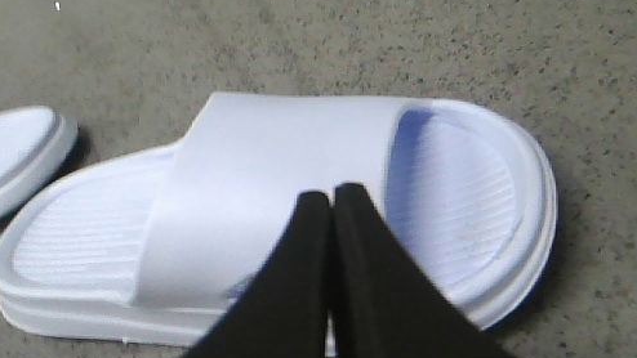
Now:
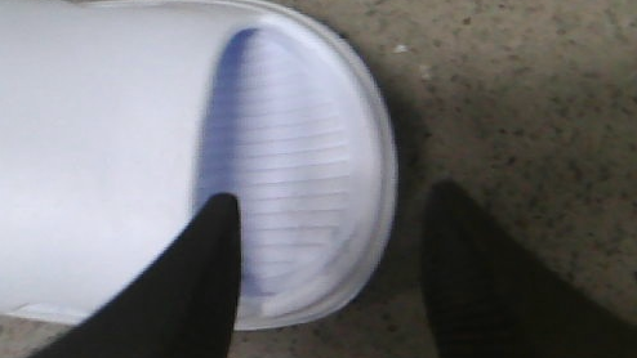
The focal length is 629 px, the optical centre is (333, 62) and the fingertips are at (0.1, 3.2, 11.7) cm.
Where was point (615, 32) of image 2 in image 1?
out of view
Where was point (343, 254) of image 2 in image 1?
[510, 243]
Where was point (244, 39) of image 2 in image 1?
[420, 125]
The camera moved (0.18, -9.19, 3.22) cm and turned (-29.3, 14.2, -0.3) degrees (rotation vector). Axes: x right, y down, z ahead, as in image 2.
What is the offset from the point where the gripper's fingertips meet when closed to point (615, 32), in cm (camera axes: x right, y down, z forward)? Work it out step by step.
Match in image 1: out of view, so can't triangulate
Estimated depth ~ 19.1 cm
Right of the camera = (x - centre x) * depth / focal length = (615 - 333) * 19.1 / 629 = 8.6 cm
Down from the camera = (y - centre y) * depth / focal length = (32 - 62) * 19.1 / 629 = -0.9 cm
Offset = (right, down, depth) - fingertips = (8.6, -0.9, 19.1) - (0.1, 3.2, 11.7) = (8.5, -4.1, 7.4) cm
Between the fingers? no
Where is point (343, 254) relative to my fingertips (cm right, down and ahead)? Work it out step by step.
Match in image 1: (510, 243)
Lens distortion: small
Corrected for the turn = (510, 243) rotated by (29.3, -14.2, 0.3) degrees = (345, -88)
Disparity in y = -88 - 254 = -342 px
Pixels from centre = -88 - 62 = -150 px
Depth = (focal length * move down - pixels from centre * move ahead) / disparity = (629 * (-9.19) - (-150) * 3.22) / (-342) = (-5780.51 - (-483)) / (-342) = -5297.51 / (-342) = 15.5 cm
Right of the camera = (x - centre x) * depth / focal length = (343 - 333) * 15.5 / 629 = 0.2 cm
Down from the camera = (y - centre y) * depth / focal length = (254 - 62) * 15.5 / 629 = 4.7 cm
Offset = (right, down, depth) - fingertips = (0.2, 4.7, 15.5) - (0.1, 3.2, 11.7) = (0.1, 1.5, 3.8) cm
Between the fingers? no
